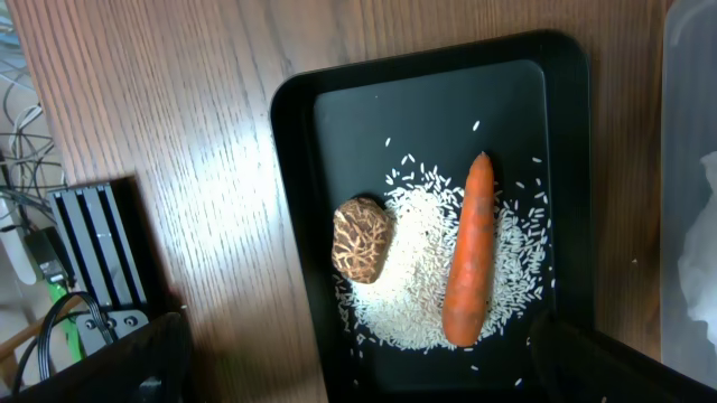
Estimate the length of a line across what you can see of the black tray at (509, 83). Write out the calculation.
Physical size ≈ 18.8 cm
Edge pixels: (300, 258), (589, 206)
Apparent size = √((589 − 300)² + (258 − 206)²) = 294 px
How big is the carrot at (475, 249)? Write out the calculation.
Physical size ≈ 12.9 cm
Edge pixels: (457, 345), (491, 165)
Apparent size = √((491 − 457)² + (345 − 165)²) = 183 px
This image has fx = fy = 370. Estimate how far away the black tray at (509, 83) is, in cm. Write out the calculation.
Depth = focal length × physical size ÷ apparent size = 370 × 18.8 ÷ 294 = 23.7 cm
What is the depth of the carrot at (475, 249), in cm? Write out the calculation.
Depth = focal length × physical size ÷ apparent size = 370 × 12.9 ÷ 183 = 26.1 cm
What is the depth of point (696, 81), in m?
0.22
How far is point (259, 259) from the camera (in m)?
0.30
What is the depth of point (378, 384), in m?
0.31
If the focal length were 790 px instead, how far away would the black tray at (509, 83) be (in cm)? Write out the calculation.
Depth = focal length × physical size ÷ apparent size = 790 × 18.8 ÷ 294 = 50.5 cm
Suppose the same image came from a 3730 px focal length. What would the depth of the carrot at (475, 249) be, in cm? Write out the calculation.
Depth = focal length × physical size ÷ apparent size = 3730 × 12.9 ÷ 183 = 262.9 cm
